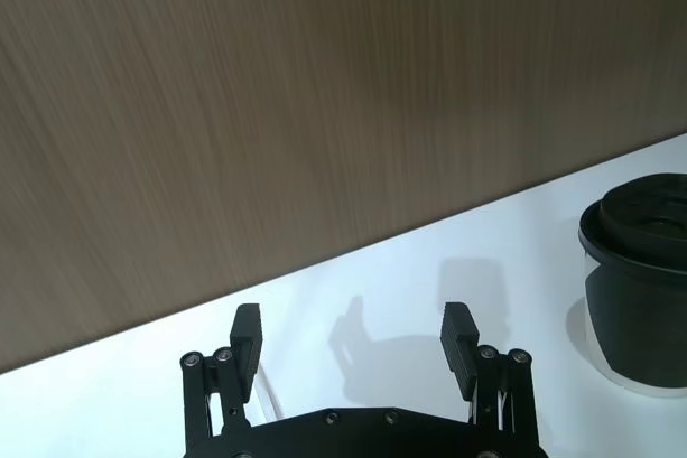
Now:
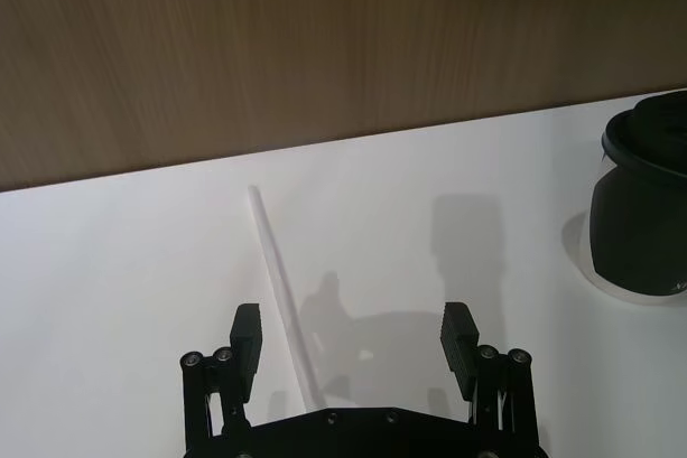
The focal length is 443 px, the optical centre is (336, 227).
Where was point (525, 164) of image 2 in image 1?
[511, 254]
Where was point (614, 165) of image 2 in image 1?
[597, 263]
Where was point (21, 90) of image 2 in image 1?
[0, 276]
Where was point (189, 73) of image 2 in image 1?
[165, 228]
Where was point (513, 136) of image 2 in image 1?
[493, 226]
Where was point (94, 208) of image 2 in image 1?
[82, 383]
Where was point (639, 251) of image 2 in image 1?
[649, 345]
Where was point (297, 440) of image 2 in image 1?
on the gripper
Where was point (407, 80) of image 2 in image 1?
[378, 193]
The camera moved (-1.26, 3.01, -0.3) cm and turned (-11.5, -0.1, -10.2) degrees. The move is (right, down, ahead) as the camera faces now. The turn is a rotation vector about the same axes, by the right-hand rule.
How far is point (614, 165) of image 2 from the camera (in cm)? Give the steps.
Same point in image 1: (597, 263)
Lens distortion: small
With the camera's turn undone = (597, 263) rotated by (11.5, 0.1, 10.2) degrees = (594, 220)
Shift in y = 220 - 165 = 55 px
Pixels from centre = 220 - 227 = -7 px
Depth = (focal length * move down - pixels from centre * move ahead) / shift = (443 * 3.01 - (-7) * (-0.3)) / 55 = (1333.43 - 2.1) / 55 = 1331.33 / 55 = 24.2 cm
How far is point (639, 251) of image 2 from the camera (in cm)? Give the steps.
Same point in image 1: (649, 345)
Lens distortion: small
With the camera's turn undone = (649, 345) rotated by (11.5, 0.1, 10.2) degrees = (619, 305)
Shift in y = 305 - 251 = 54 px
Pixels from centre = 305 - 227 = 78 px
Depth = (focal length * move down - pixels from centre * move ahead) / shift = (443 * 3.01 - 78 * (-0.3)) / 54 = (1333.43 - (-23.4)) / 54 = 1356.83 / 54 = 25.1 cm
